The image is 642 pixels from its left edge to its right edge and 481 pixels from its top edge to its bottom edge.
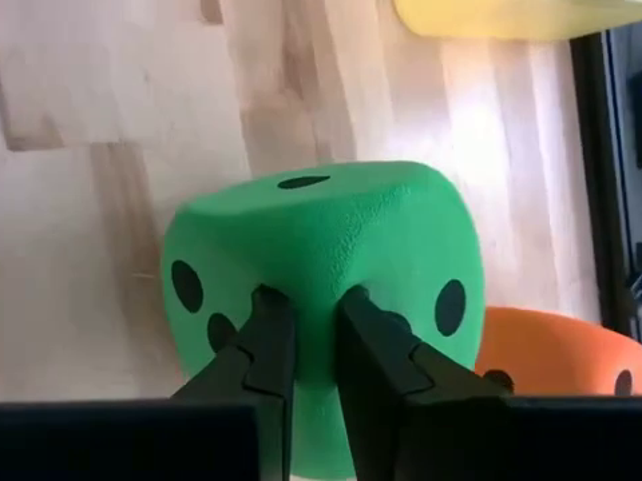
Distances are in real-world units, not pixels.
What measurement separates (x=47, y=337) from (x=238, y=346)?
0.106 meters

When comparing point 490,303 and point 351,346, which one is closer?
point 351,346

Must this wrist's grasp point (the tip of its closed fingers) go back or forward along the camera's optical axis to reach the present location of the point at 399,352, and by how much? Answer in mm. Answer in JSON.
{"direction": "back", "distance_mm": 36}

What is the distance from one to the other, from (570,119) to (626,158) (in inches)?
1.95

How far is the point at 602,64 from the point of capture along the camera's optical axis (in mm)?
319

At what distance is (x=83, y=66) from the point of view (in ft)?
0.484

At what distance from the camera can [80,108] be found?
0.483 feet

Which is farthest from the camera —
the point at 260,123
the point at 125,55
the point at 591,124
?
the point at 591,124

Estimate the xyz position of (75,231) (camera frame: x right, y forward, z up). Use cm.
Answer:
(-8.7, 14.7, 0.3)

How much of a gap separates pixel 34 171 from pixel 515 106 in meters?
0.277

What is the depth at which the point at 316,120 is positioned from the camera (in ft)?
0.672

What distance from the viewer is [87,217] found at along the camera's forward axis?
0.149 metres

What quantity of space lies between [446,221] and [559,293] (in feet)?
0.776

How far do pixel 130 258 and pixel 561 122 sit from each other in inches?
12.02

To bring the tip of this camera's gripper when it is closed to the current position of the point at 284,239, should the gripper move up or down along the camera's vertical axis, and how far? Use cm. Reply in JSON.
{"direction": "up", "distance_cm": 1.8}

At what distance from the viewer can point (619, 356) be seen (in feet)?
0.659

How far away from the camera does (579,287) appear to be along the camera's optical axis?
335 mm

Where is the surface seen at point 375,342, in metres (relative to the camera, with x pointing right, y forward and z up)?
(0.009, 0.077, -0.018)

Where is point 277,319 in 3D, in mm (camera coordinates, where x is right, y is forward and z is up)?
(-9, 86, -16)

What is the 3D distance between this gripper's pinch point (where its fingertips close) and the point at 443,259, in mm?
41

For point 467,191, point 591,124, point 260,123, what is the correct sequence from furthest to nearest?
point 591,124
point 467,191
point 260,123

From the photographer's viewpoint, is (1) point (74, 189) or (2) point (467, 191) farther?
(2) point (467, 191)

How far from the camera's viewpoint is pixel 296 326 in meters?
0.093

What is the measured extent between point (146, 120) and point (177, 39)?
36mm

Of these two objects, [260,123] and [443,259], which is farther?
[260,123]

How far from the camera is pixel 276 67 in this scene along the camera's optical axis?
0.632 ft

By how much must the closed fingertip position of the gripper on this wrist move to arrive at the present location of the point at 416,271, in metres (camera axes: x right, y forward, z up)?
(0.025, 0.011, 0.010)
